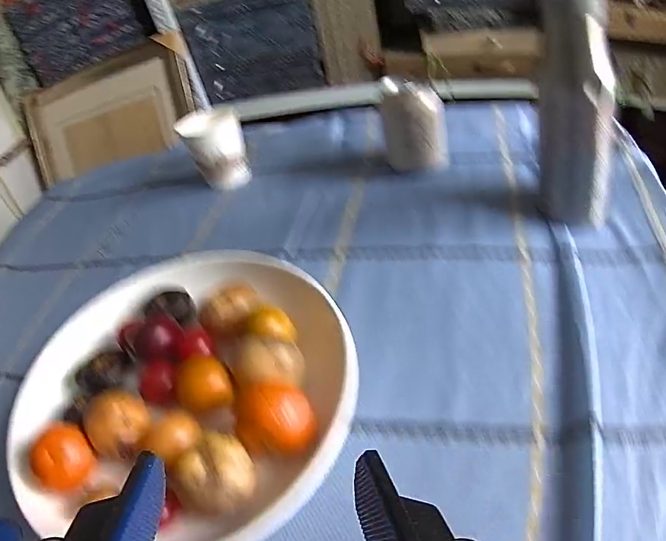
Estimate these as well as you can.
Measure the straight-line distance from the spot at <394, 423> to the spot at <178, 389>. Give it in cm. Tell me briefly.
Around 13.6 centimetres, point to point.
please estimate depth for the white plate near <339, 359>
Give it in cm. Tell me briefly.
Looks like 28.1 centimetres.
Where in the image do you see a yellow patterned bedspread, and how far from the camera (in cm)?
This image doesn't seem to have a yellow patterned bedspread in it.
